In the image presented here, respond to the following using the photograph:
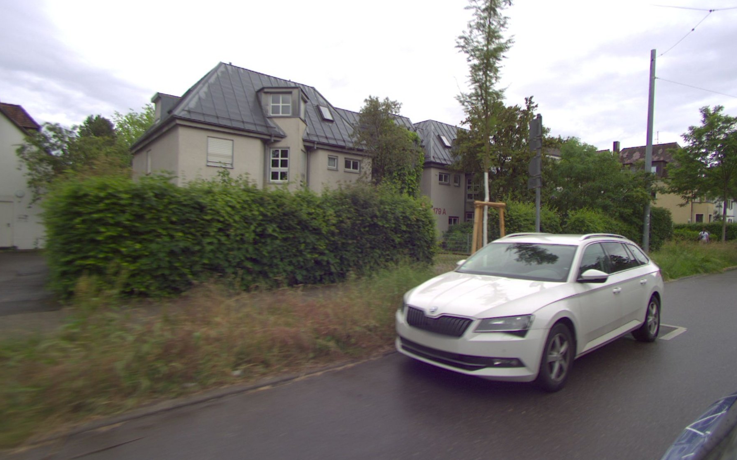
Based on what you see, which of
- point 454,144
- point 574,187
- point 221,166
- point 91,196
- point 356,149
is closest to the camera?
point 91,196

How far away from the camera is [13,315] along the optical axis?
5923 millimetres

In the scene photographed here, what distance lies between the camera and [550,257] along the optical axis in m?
6.58

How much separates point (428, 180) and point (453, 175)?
227cm

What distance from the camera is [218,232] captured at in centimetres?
795

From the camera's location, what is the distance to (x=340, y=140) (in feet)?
74.0

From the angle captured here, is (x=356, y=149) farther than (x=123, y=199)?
Yes

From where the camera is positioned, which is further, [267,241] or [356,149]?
[356,149]

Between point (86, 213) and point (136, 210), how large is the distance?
720 mm

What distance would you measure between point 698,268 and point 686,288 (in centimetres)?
635

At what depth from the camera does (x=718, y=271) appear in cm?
1542

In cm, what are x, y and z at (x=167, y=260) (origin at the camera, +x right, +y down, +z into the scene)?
(-360, 52, 738)

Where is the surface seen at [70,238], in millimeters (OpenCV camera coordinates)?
(-4922, 134, 6783)

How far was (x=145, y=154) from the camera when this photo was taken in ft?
74.2

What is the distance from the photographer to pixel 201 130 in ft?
59.2

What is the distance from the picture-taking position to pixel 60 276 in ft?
23.5

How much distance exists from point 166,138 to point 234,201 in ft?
43.9

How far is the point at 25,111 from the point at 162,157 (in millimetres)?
11928

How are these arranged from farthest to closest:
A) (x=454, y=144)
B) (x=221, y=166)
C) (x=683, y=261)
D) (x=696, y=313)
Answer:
(x=454, y=144)
(x=221, y=166)
(x=683, y=261)
(x=696, y=313)

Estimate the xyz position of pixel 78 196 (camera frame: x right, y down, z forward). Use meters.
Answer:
(-4.82, -0.54, 6.82)

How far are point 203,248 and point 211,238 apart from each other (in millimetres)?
238

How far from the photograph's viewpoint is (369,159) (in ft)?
78.7

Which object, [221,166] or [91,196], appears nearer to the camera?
[91,196]
